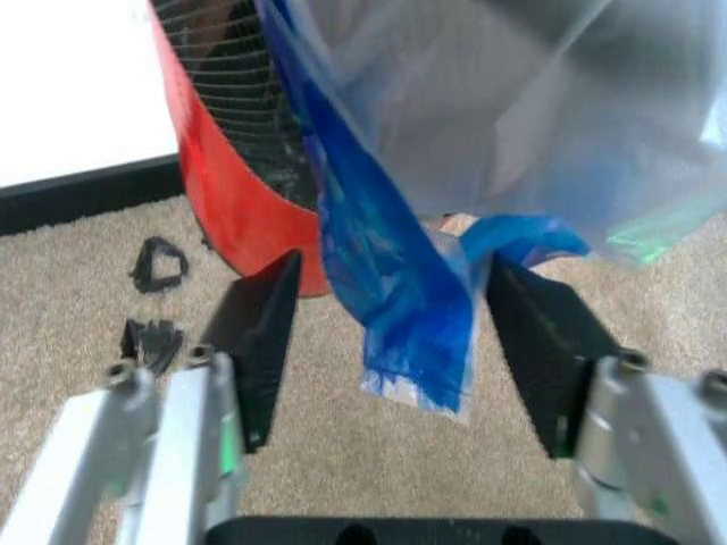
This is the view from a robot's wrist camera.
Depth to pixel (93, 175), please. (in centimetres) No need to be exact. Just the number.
44

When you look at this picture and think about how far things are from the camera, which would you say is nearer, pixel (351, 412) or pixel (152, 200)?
pixel (351, 412)

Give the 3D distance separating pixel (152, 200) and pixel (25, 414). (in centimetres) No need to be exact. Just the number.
23

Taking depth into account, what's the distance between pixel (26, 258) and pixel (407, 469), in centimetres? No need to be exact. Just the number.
47

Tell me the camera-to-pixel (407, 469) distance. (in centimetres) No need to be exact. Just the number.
38

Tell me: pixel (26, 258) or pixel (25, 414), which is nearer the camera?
pixel (25, 414)

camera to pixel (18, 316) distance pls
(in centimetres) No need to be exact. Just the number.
39

